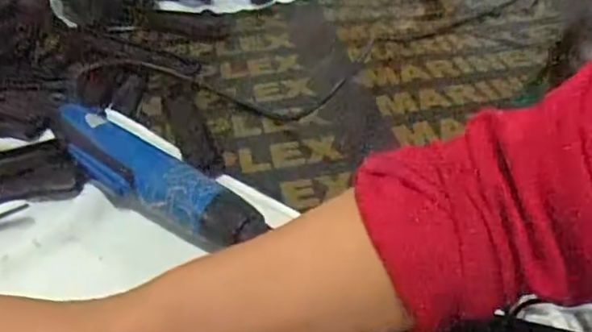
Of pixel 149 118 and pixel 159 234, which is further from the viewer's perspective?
pixel 149 118

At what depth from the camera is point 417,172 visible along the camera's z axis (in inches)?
12.03

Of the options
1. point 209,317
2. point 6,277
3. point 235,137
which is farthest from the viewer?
point 235,137

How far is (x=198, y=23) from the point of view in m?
0.713

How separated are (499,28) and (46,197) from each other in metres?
0.500

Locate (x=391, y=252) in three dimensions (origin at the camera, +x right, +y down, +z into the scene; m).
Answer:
(0.047, 0.042, 0.292)

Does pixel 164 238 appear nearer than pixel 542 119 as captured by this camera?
No

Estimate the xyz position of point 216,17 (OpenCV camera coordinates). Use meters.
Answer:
(-0.096, -0.179, 0.724)

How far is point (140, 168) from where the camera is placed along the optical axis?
433mm

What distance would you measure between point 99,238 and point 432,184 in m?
0.242

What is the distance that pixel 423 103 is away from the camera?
561mm

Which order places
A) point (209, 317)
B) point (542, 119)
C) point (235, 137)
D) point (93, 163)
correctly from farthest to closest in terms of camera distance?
point (235, 137)
point (93, 163)
point (542, 119)
point (209, 317)

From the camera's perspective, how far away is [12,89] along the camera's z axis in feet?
1.832

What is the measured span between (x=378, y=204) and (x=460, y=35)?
0.426 m

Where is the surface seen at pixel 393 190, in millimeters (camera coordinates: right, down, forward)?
(49, 12, 303)

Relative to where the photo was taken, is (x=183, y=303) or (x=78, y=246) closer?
(x=183, y=303)

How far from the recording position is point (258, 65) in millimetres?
634

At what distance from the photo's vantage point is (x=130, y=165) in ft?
1.432

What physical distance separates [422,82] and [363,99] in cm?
6.6

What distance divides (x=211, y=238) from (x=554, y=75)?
39.2cm

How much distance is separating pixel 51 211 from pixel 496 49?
0.468 meters

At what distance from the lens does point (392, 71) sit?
0.606 meters

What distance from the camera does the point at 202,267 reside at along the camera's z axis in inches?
10.91
